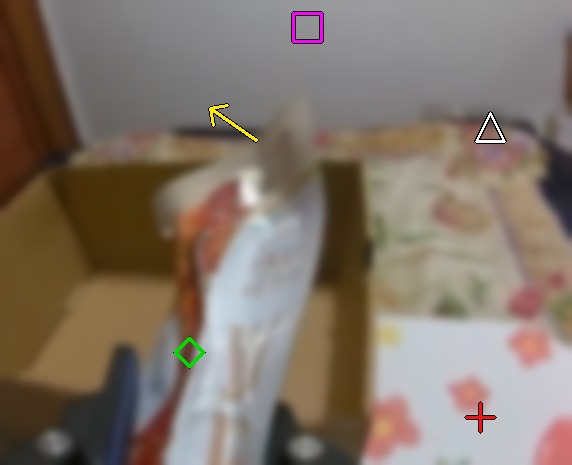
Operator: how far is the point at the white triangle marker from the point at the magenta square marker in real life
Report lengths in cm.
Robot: 97.4 centimetres
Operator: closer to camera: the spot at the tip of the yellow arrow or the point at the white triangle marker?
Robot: the point at the white triangle marker
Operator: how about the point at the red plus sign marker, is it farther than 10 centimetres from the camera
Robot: yes
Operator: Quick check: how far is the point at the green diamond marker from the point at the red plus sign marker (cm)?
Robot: 27.9 centimetres
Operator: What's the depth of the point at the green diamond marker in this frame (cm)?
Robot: 9.7 centimetres
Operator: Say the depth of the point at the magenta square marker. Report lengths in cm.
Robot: 183.7 centimetres
